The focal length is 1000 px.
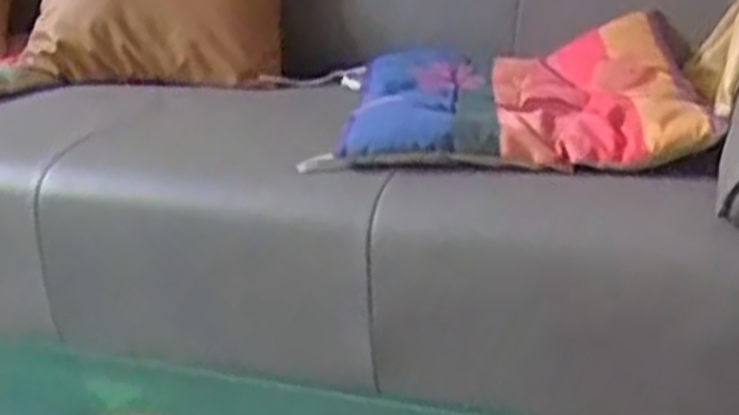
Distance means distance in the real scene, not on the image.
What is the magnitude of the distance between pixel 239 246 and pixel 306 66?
539 millimetres

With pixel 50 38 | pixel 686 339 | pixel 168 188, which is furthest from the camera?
pixel 50 38

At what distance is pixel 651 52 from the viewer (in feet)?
3.928

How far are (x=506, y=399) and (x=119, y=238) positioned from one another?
44.2 cm

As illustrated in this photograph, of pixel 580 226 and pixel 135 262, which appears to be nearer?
pixel 580 226

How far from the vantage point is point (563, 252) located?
98.8 cm

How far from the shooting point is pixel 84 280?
3.727 feet

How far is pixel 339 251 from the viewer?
1013 millimetres

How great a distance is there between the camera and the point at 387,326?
3.325ft

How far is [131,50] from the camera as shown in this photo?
1.355m

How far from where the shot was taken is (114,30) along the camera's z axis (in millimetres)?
1364

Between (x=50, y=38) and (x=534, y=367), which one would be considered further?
(x=50, y=38)

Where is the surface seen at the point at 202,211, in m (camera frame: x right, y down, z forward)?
(-0.173, 0.004, 1.041)

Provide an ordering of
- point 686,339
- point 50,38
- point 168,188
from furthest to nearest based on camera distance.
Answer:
point 50,38, point 168,188, point 686,339

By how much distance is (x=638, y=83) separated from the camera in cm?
125.8

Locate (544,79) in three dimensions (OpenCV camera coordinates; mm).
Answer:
(222, -162, 1265)

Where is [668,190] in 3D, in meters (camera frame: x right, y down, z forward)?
(0.295, -0.017, 0.985)

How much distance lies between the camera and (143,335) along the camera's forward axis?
1144mm

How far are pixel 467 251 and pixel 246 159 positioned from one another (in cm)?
43.6

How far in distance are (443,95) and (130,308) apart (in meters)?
0.432

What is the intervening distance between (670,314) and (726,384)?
0.291 feet

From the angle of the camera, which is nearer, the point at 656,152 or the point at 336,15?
the point at 656,152

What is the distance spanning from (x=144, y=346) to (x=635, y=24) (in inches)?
27.40
